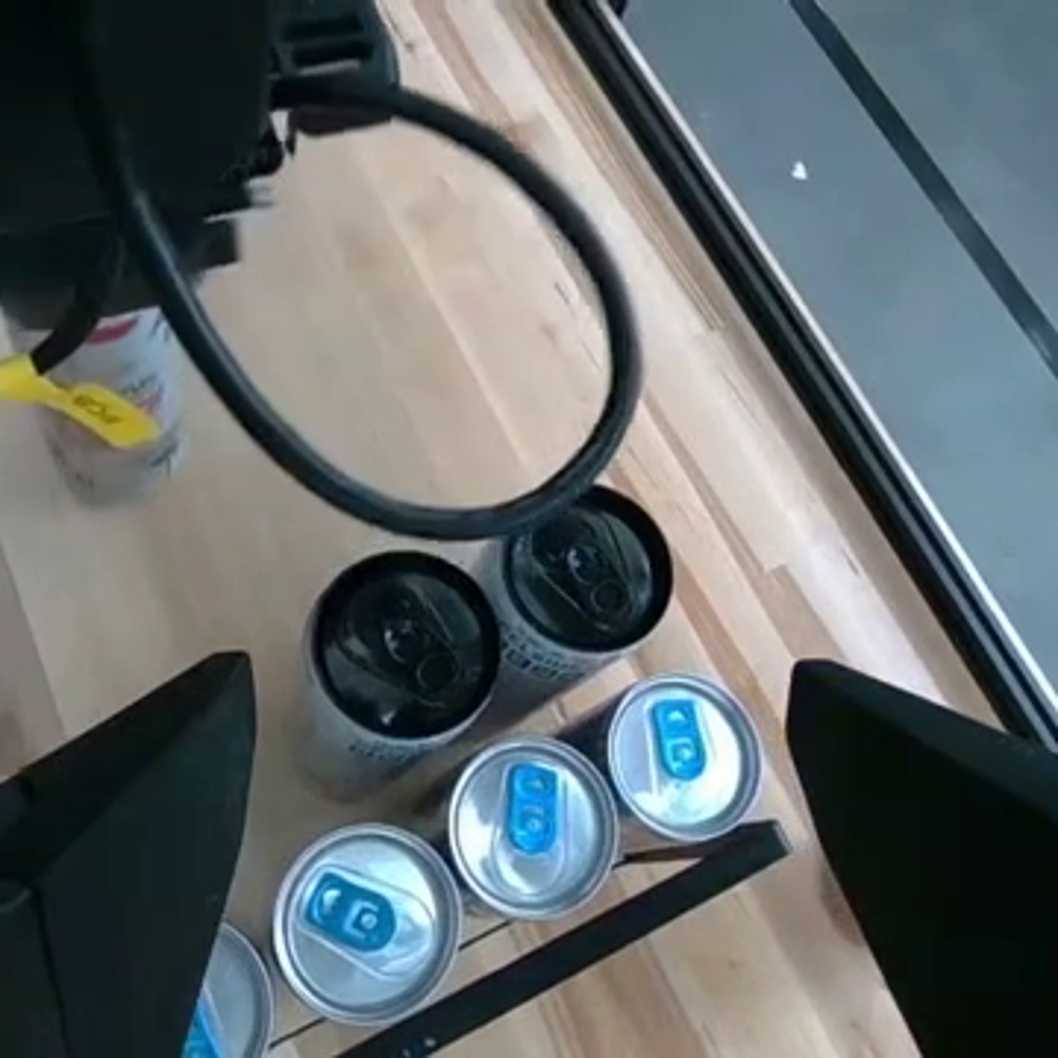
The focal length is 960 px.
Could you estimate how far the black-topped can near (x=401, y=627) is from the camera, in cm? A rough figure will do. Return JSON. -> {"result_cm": 27}
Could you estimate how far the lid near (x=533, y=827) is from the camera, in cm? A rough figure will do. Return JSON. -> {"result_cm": 28}
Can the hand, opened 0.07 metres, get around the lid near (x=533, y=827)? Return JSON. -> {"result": true}
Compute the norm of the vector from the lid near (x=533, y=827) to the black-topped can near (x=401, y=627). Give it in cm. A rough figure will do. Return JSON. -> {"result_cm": 7}
